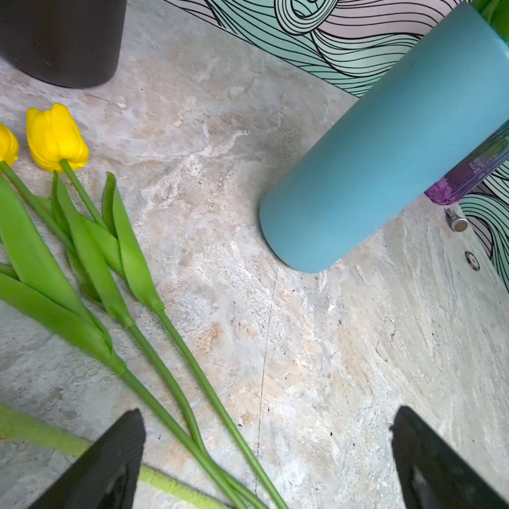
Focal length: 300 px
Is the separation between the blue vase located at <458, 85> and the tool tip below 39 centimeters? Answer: Yes.
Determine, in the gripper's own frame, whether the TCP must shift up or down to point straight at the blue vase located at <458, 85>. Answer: Up.
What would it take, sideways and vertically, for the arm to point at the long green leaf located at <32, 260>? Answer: 13.7 centimeters left, 0.4 centimeters up.
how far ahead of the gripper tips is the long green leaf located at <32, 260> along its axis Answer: Approx. 9.0 centimeters.
